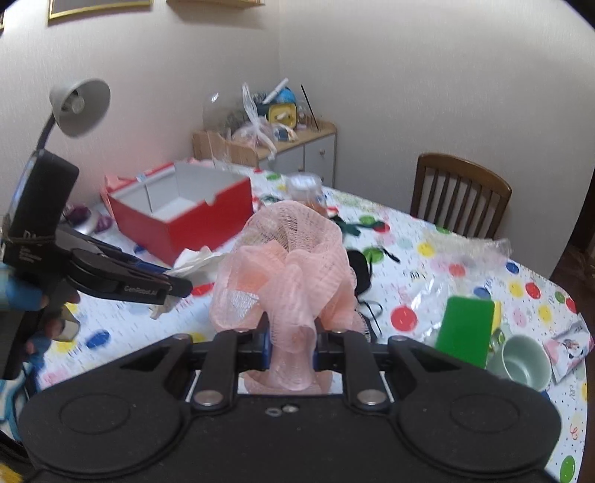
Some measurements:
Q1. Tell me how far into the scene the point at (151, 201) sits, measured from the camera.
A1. ~622 millimetres

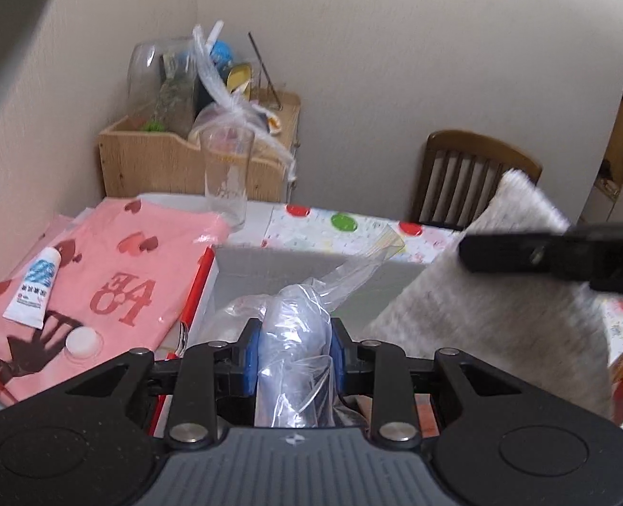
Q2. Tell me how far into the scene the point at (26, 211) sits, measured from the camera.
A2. ~377 millimetres

